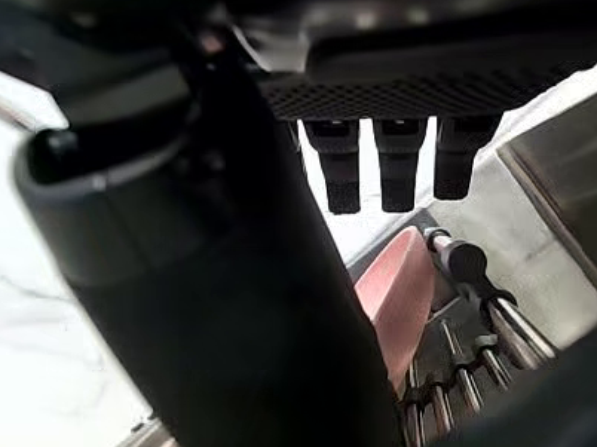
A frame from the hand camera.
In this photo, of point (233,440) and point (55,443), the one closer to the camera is point (233,440).
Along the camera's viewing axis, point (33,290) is 58 centimetres out.
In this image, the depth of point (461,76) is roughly 6 centimetres.
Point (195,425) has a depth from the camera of 7 centimetres.
